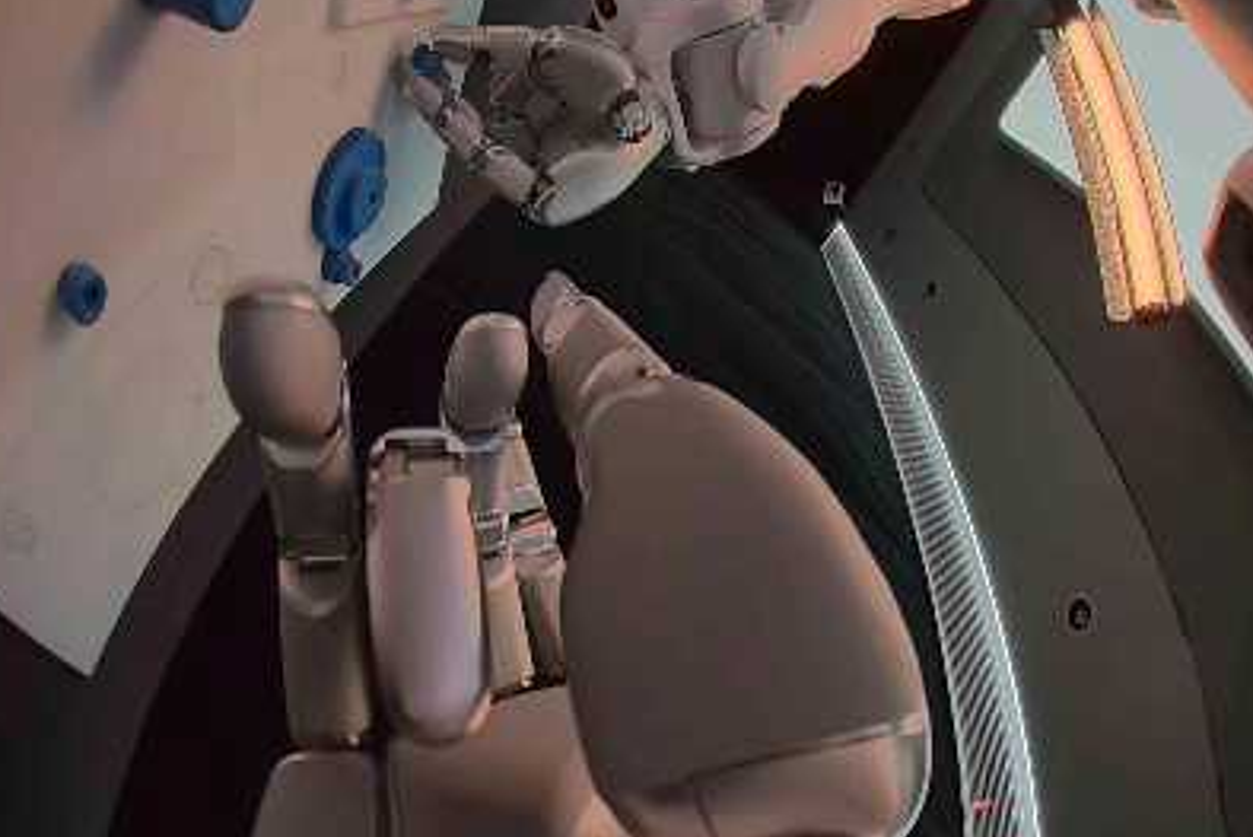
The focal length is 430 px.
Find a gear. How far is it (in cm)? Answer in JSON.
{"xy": [348, 189], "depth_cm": 20.4}
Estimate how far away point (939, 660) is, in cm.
123.1
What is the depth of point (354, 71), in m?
0.174
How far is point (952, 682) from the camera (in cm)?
115.6
